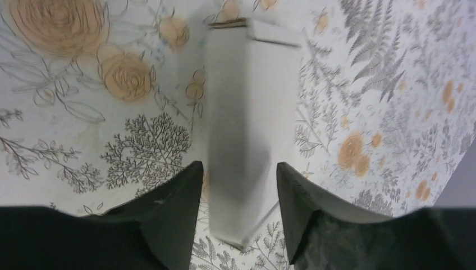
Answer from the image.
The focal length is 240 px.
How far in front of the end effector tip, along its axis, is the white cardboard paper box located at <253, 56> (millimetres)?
30 mm ahead.

